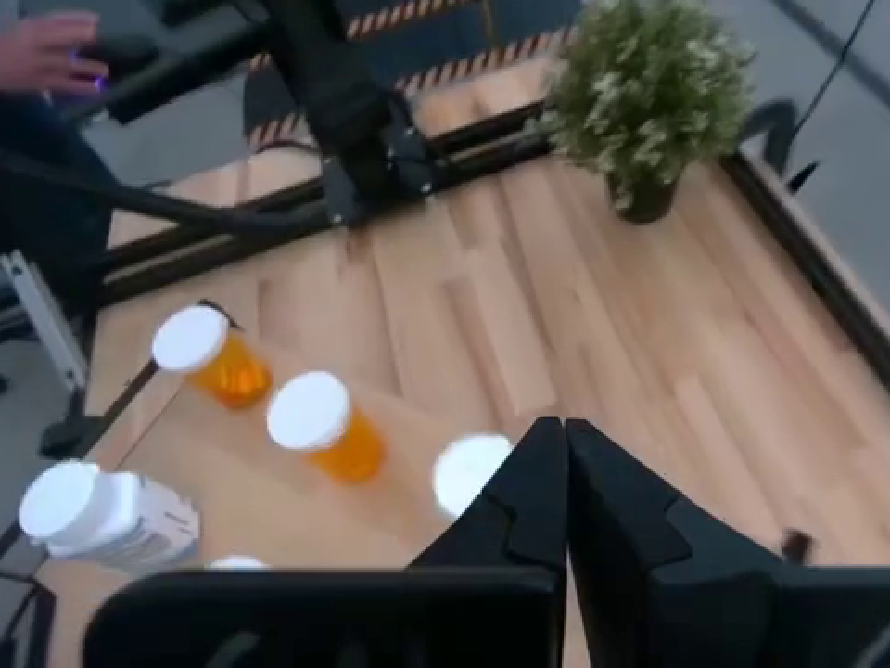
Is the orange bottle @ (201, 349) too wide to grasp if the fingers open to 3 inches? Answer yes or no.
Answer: no
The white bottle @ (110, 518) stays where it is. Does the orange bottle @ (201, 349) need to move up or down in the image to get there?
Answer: down
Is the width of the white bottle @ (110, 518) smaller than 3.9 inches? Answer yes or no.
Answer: yes
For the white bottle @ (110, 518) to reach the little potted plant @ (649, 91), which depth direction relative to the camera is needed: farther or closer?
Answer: farther
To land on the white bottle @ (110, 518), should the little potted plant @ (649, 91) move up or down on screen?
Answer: down
